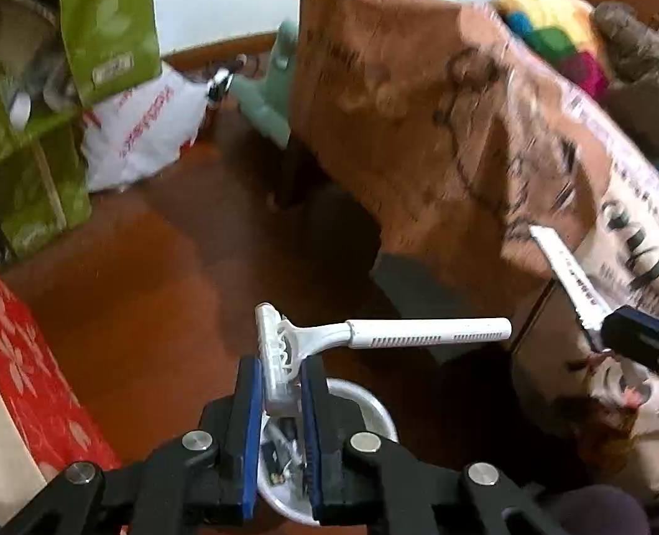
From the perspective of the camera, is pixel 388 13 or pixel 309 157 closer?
pixel 388 13

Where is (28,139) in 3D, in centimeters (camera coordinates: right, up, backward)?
(-38.1, 17.0, -35.6)

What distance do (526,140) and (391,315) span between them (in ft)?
1.537

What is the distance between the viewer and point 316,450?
0.079 m

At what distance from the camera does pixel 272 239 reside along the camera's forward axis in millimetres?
766

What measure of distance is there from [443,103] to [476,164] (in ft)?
0.268

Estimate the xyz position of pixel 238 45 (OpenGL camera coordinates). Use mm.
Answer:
(-265, 697, -1023)

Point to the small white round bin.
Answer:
[367,413]

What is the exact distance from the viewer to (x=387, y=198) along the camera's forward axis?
467 millimetres

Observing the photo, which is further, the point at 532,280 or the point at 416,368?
the point at 416,368

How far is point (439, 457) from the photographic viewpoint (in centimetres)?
63.6

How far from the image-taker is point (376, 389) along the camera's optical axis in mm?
671

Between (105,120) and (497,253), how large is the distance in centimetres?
71.4

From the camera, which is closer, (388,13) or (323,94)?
(388,13)

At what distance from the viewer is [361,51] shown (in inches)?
17.02

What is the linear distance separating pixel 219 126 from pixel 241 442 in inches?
36.93

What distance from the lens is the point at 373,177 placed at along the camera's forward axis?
0.493 metres

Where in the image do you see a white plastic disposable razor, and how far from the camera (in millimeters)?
[382,335], 136 millimeters

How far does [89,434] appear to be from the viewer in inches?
16.30
